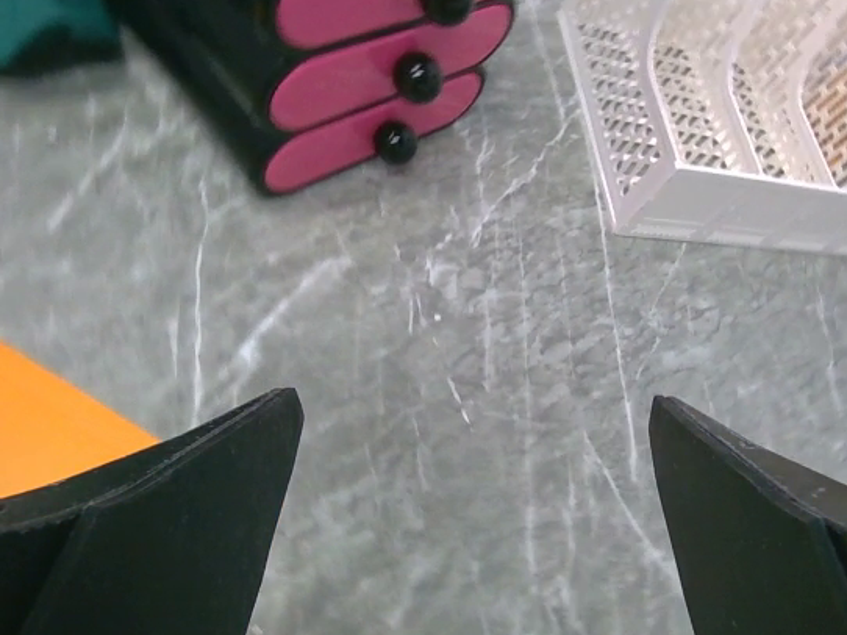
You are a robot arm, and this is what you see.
Would a gripper entering from the right border of the photo reach the green cloth @ (57, 24) sooner than one entering from the left border?
[A] yes [B] no
Answer:
B
Which side of the image centre has room free of the orange cover @ (57, 432), left or right?
[A] left [B] right
Answer:
B
Panning which way, left or right, would carry the orange cover @ (57, 432) out of view before it ever reaches the centre?
[A] left [B] right
Answer:
B
